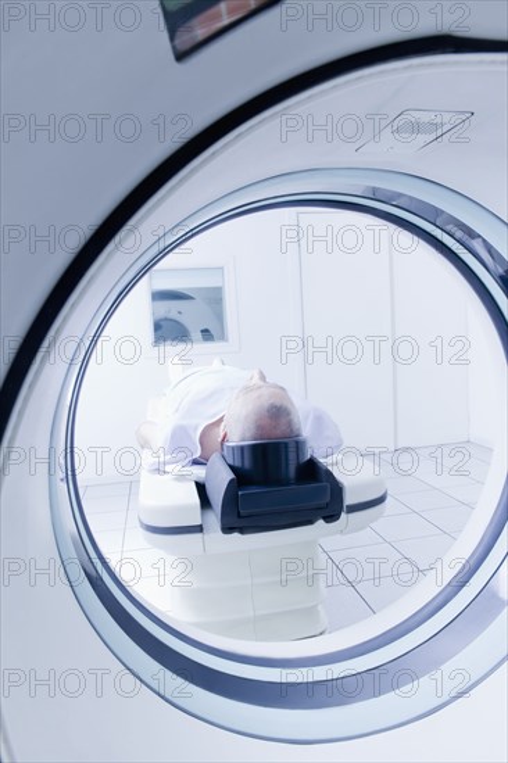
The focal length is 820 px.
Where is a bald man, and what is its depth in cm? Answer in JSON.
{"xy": [229, 418], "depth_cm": 201.9}
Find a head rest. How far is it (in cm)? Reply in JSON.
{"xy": [267, 459], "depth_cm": 185.4}
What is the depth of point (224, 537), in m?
1.843
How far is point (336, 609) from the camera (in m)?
2.095
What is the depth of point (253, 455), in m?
1.857
